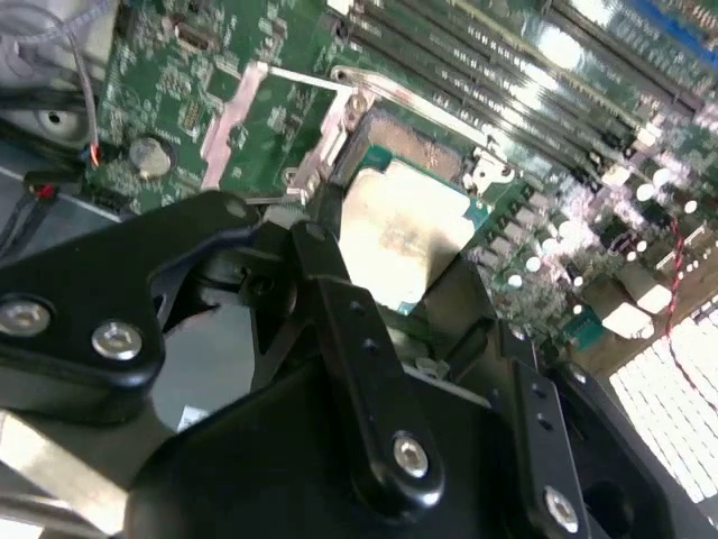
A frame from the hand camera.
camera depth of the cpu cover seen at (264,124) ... 21.4 centimetres
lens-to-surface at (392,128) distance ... 21.0 centimetres
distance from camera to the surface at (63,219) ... 22.0 centimetres
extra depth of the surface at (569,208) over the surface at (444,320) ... 9.3 centimetres
